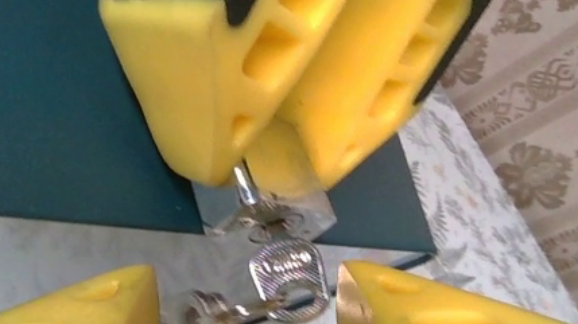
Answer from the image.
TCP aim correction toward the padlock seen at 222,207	Left: 5 millimeters, up: 10 millimeters.
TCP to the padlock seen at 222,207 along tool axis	10 millimeters.
